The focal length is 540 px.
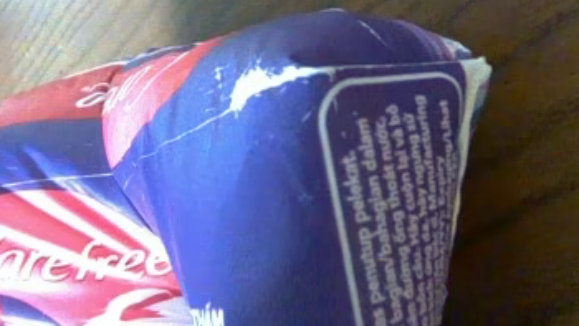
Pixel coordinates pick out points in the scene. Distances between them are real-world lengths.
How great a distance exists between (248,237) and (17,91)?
238mm

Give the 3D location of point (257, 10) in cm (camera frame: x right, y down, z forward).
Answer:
(-0.8, -3.9, 13.6)

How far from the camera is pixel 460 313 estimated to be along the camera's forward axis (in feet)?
0.371

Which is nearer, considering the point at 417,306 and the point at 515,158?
the point at 417,306

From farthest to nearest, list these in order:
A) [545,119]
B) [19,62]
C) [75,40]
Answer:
[19,62] → [75,40] → [545,119]

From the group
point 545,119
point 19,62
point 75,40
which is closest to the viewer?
point 545,119

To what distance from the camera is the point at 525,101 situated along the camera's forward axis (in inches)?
3.72

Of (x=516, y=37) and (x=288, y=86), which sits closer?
(x=288, y=86)

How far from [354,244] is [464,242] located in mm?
57

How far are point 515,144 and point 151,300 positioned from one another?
77 millimetres

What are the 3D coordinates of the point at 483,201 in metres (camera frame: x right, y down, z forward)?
(0.038, 0.007, 0.104)

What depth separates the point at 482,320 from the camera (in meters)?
0.110

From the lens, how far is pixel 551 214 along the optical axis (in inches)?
3.76

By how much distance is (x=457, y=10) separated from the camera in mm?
99

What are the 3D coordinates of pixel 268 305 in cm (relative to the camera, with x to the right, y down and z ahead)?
(-0.2, 1.6, 6.1)

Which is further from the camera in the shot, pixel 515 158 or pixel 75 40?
pixel 75 40

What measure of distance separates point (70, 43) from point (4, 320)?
4.84 inches

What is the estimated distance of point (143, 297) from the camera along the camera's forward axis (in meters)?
0.112

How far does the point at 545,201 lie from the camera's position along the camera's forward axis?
96mm

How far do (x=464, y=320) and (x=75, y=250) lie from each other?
82 millimetres

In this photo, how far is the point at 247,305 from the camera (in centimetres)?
6.2

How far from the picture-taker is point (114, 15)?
0.605ft
